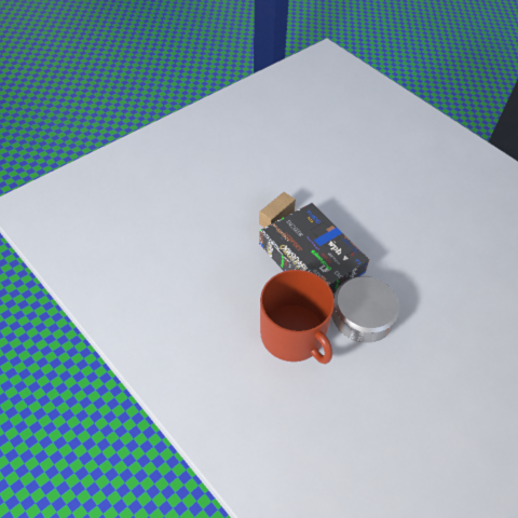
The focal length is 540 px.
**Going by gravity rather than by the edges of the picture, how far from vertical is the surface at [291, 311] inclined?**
~89°

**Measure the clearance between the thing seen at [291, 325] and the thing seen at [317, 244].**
~0.7 centimeters

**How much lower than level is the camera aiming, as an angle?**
~54°

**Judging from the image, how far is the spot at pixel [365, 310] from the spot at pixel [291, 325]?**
~9.6 centimeters

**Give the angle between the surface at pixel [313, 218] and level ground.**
~0°

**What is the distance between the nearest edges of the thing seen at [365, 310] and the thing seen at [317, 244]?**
~0.7 centimeters

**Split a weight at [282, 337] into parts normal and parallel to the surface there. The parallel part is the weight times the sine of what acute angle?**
~90°

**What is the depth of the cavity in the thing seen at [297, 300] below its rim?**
~7.6 centimeters

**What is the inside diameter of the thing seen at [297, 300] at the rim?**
~8.2 centimeters

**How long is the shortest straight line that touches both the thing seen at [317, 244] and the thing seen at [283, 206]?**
~0.9 centimeters

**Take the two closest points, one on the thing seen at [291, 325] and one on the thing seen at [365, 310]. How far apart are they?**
~1.2 centimeters

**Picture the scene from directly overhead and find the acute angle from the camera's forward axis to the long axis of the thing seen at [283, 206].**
~40°

